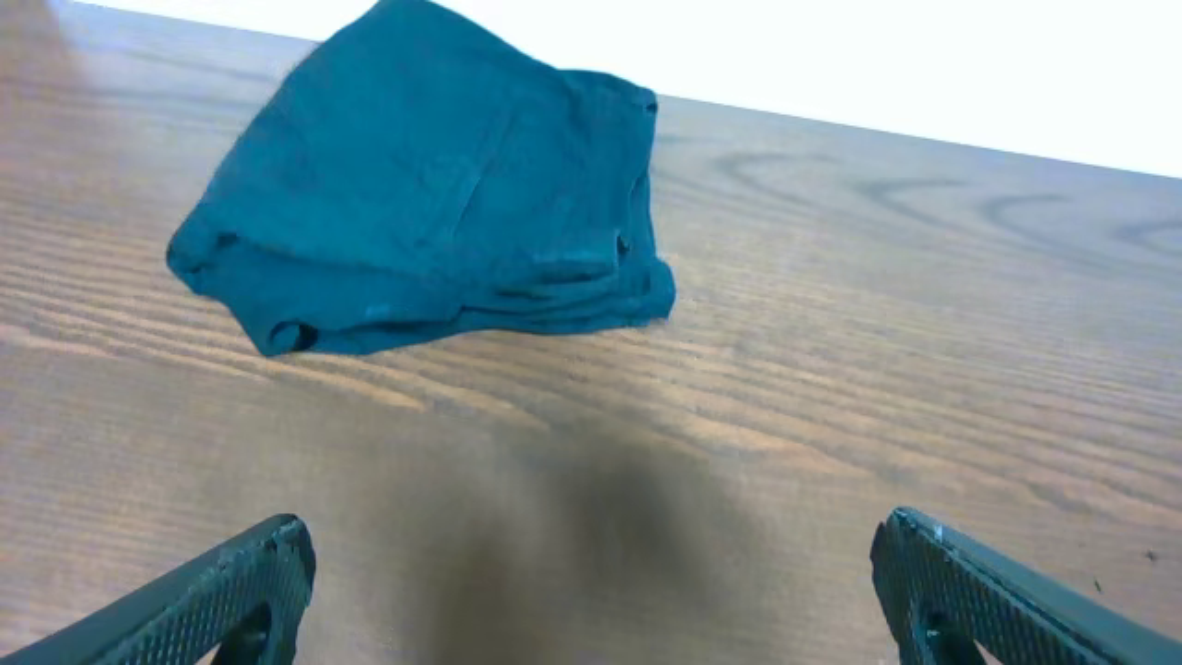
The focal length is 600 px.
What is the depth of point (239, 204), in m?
0.302
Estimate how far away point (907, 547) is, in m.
0.087
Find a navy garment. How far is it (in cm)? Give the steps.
Position in the image: (420, 213)
Opposite edges: (206, 192), (649, 150)
Size in pixels = √((649 - 206)² + (192 - 150)²) = 445 px
Actual size ≈ 25.5 cm
Depth = focal length · actual size / size in pixels = 600 · 25.5 / 445 = 34.4 cm
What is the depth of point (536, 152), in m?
0.383
